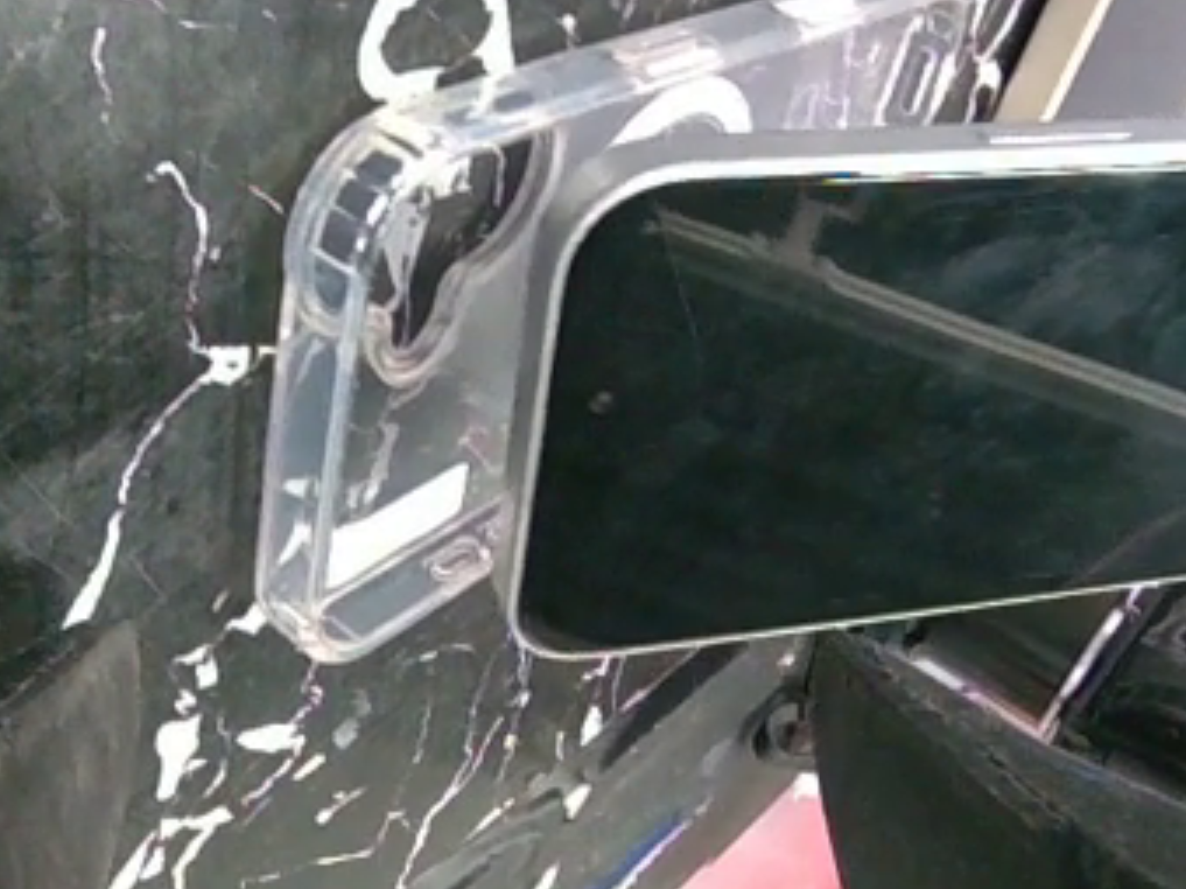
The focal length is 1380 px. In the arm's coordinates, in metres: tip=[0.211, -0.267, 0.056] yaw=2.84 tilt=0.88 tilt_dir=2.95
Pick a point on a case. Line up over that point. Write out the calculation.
Case: pixel (418, 215)
Going straight down, the gripper lands at: (237, 500)
Error right in the picture ≈ 0.031 m
Error up in the picture ≈ 0.025 m
Picture right, in the arm's axes = (cos(yaw), sin(yaw)) = (cos(2.84), sin(2.84)) = (-0.955, 0.297)
Picture up, in the arm's axes = (-sin(yaw), cos(yaw)) = (-0.297, -0.955)
Move = error right × picture right + error up × picture up = 0.031 × (-0.955, 0.297) + 0.025 × (-0.297, -0.955) = (-0.037, -0.015) m
New position = tip + move = (0.211, -0.267) + (-0.037, -0.015) = (0.174, -0.282) m
Length of the move = √((-0.037)² + (-0.015)²) = 0.040 m
Already lined up (within 0.02 m)? 0.040 ≥ 0.02, so no
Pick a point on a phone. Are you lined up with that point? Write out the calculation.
Phone: pixel (869, 376)
Going straight down, the gripper lands at: (237, 500)
Error right in the picture ≈ 0.046 m
Error up in the picture ≈ 0.020 m
Picture right, in the arm's axes = (cos(yaw), sin(yaw)) = (cos(2.84), sin(2.84)) = (-0.955, 0.297)
Picture up, in the arm's axes = (-sin(yaw), cos(yaw)) = (-0.297, -0.955)
Move = error right × picture right + error up × picture up = 0.046 × (-0.955, 0.297) + 0.020 × (-0.297, -0.955) = (-0.050, -0.005) m
New position = tip + move = (0.211, -0.267) + (-0.050, -0.005) = (0.161, -0.272) m
Length of the move = √((-0.050)² + (-0.005)²) = 0.050 m
Lined up (within 0.02 m)? 0.050 ≥ 0.02, so no
